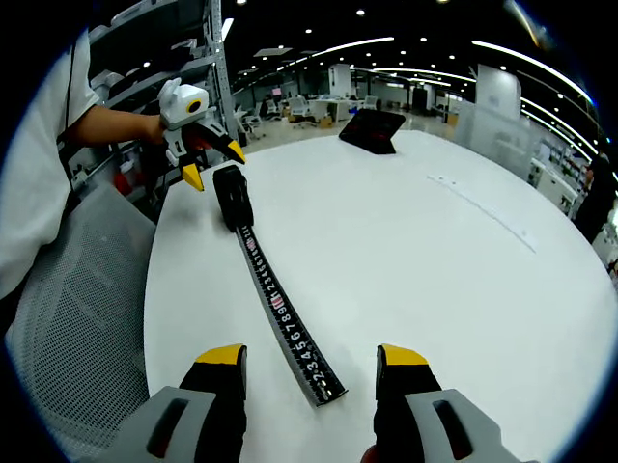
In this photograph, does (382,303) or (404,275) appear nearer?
(382,303)

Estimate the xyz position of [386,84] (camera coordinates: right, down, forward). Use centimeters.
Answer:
(209.5, -451.5, 414.3)

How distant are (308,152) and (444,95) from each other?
610.1cm

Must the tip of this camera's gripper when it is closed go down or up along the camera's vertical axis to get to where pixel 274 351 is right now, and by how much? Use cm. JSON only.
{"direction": "down", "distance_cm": 3.2}

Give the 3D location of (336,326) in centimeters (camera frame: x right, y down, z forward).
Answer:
(2.2, 7.5, 17.6)

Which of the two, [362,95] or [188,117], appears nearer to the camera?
[188,117]

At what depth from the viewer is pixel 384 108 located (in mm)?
4583

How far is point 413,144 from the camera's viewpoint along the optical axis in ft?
1.934

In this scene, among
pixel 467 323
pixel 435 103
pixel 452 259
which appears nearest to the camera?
pixel 467 323

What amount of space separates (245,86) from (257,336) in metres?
6.369

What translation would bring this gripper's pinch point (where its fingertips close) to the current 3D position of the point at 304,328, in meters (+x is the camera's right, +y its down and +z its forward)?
(-0.010, 0.008, 0.035)

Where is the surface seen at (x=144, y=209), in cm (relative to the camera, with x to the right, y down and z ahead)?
(-115.7, -24.3, 104.7)

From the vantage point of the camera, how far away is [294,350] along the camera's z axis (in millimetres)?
146

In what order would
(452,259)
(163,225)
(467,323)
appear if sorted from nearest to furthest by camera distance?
(467,323) → (452,259) → (163,225)

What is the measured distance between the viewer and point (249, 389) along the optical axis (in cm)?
13.4

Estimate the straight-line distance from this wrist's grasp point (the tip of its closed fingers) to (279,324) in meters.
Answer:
0.053

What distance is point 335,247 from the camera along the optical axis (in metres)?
0.250

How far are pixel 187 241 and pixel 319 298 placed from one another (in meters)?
0.227

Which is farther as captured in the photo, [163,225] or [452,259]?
[163,225]

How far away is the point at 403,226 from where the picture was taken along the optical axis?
0.272 metres

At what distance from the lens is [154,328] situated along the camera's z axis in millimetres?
171

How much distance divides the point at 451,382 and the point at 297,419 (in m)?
0.135

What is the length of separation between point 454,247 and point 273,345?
0.256 m

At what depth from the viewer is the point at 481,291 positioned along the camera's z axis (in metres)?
0.179

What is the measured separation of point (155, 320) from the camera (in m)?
0.178

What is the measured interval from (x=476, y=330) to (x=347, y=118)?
478.5 centimetres

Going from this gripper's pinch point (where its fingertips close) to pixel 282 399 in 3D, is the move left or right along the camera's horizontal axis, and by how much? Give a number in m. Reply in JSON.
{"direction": "left", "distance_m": 0.028}
